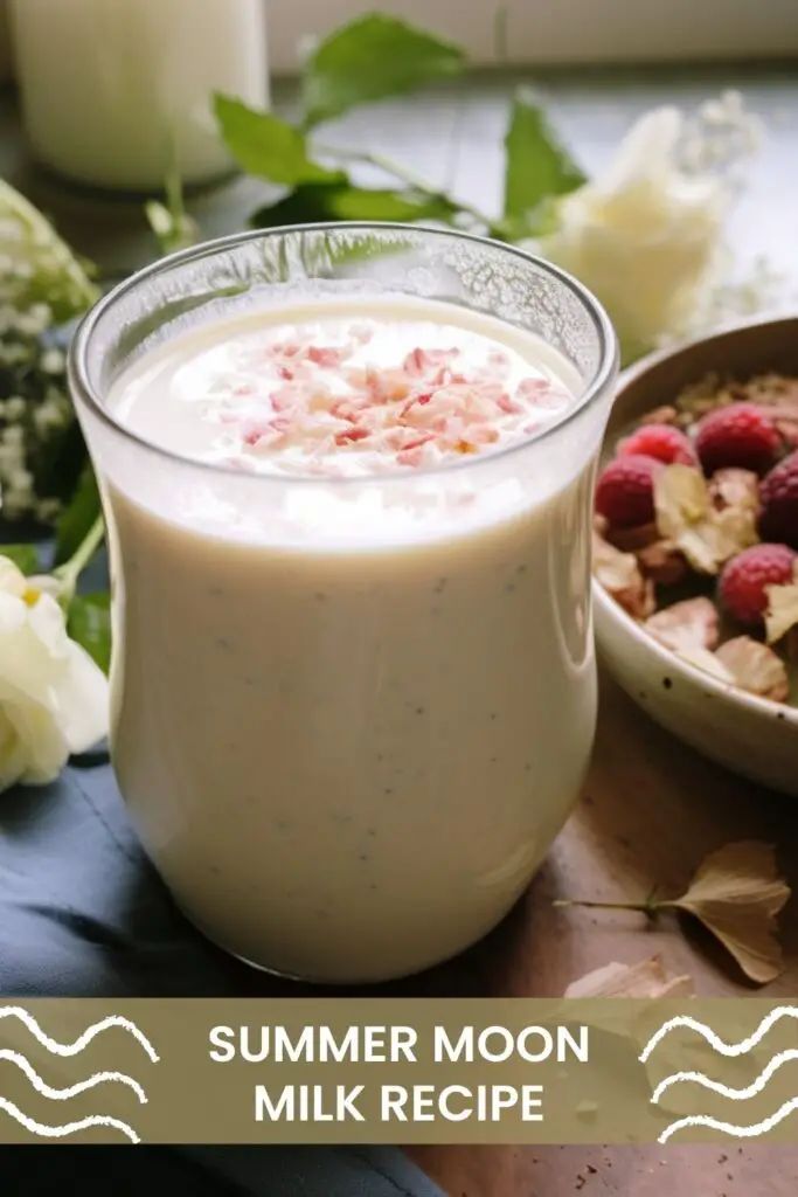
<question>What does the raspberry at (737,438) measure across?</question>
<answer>17 millimeters</answer>
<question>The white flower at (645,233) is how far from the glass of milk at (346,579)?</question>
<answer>191 millimeters</answer>
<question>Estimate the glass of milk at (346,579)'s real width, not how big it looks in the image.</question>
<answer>75 millimeters</answer>
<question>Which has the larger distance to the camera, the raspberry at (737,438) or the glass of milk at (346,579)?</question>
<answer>The raspberry</answer>
